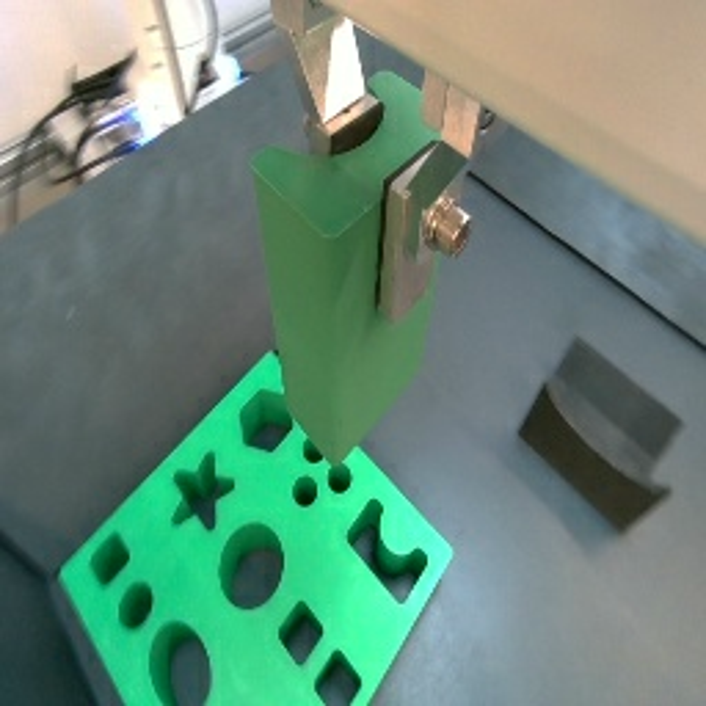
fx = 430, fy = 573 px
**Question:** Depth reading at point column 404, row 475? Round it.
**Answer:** 0.44 m

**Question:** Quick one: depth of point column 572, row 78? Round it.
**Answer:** 0.06 m

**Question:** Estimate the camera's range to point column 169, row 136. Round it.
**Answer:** 0.69 m

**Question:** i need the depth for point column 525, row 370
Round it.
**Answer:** 0.50 m

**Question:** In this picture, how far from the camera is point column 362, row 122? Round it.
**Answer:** 0.13 m

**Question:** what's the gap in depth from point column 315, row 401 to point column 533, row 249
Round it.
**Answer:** 0.41 m

